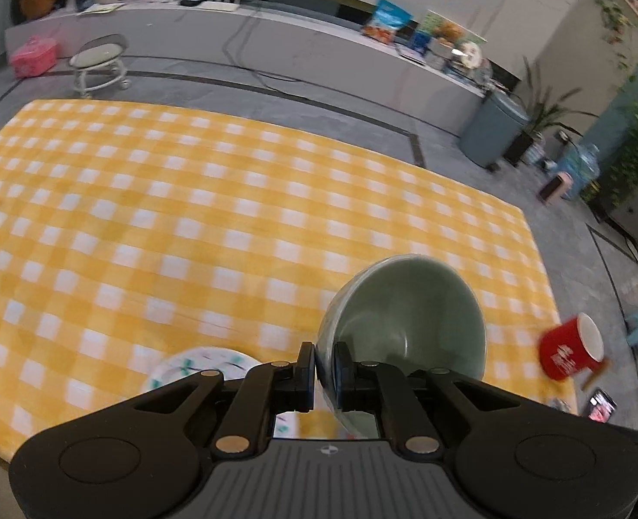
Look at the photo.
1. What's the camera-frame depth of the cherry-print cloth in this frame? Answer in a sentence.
No cherry-print cloth in view, so I can't say.
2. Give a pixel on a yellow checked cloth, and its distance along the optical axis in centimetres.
(223, 209), 38.2 cm
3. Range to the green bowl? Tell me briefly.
17.2 cm or so.
